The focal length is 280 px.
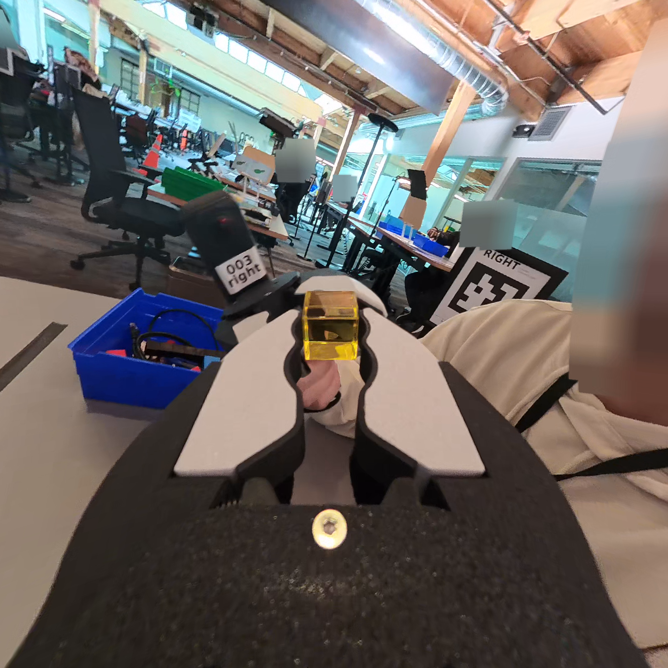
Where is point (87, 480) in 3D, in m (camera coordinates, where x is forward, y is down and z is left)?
(0.339, 0.178, 0.299)

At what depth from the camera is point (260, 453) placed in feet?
0.213

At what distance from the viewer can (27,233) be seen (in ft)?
6.525

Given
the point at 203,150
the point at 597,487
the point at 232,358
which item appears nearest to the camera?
the point at 232,358

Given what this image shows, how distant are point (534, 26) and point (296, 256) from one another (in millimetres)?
3454

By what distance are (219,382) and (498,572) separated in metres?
0.077

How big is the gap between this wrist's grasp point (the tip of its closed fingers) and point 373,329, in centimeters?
3.9

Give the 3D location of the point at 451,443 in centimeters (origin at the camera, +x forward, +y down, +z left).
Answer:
(6.8, 2.6, -2.8)

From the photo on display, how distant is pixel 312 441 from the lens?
0.520m

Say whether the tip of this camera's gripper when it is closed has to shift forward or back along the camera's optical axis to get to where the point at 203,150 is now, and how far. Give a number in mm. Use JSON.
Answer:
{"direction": "forward", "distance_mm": 3904}

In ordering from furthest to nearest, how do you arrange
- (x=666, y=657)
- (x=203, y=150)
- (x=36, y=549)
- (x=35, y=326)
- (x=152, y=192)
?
1. (x=203, y=150)
2. (x=152, y=192)
3. (x=35, y=326)
4. (x=36, y=549)
5. (x=666, y=657)

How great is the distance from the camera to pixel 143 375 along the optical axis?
1.340ft

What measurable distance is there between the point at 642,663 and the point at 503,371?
434mm

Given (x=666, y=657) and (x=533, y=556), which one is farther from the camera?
(x=666, y=657)

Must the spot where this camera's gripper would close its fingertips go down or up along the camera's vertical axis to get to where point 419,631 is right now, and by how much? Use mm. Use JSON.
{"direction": "down", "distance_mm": 51}

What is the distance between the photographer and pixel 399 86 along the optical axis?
141.67 inches

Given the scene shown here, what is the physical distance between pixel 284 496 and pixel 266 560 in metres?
0.420

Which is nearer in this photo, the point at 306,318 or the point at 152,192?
the point at 306,318

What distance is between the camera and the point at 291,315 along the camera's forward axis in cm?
11.8

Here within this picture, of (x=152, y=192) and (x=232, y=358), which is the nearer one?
(x=232, y=358)

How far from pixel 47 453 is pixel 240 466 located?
1.494 ft

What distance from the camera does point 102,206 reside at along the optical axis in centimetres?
168.1

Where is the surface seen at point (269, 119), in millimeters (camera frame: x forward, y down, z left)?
(2264, -1733, 521)

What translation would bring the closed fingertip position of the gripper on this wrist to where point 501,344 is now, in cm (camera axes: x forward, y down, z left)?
(28.1, 2.6, -25.5)

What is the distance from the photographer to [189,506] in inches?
2.19

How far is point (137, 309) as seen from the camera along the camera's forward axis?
54.8 cm

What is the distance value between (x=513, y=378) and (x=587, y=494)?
0.150 meters
